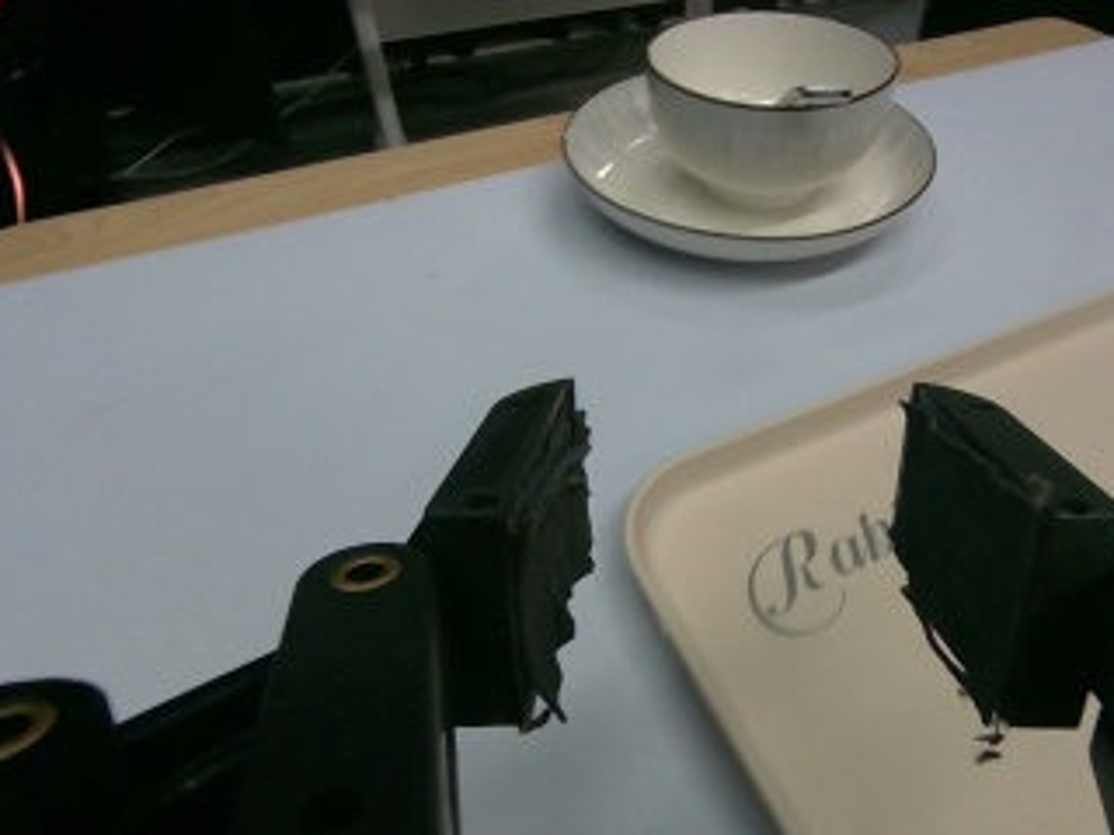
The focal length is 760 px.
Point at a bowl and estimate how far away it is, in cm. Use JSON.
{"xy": [767, 78], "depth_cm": 38.6}
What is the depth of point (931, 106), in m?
0.475
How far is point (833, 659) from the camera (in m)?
0.213
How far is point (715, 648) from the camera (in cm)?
21.4
